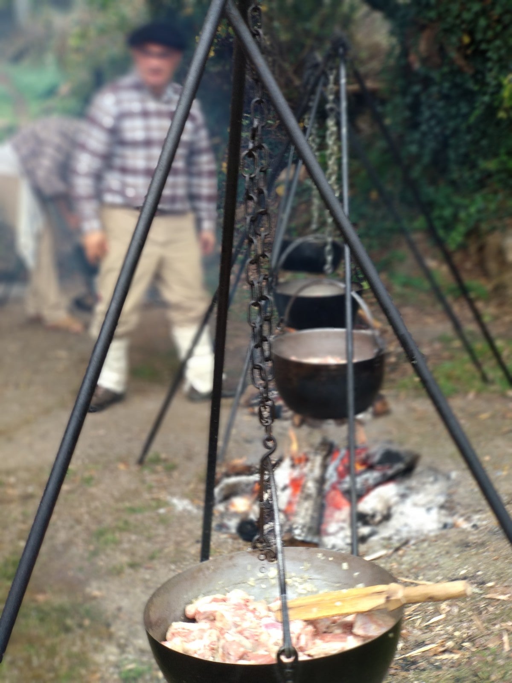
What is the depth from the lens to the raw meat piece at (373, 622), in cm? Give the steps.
Edges: (352, 628), (395, 622)
True span parallel to the image plane ≈ 11.6 cm
Apparent span = √((395 − 352)² + (628 − 622)²) = 43 px
Focal length ≈ 700 px
Distance = focal length × true span ÷ apparent span = 700 × 11.6 ÷ 43 = 188.8 cm
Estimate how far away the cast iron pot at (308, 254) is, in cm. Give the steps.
Edges: (280, 255), (343, 255)
True span parallel to the image plane ≈ 37.4 cm
Apparent span = 343 − 280 = 63 px
Distance = focal length × true span ÷ apparent span = 700 × 37.4 ÷ 63 = 415.6 cm
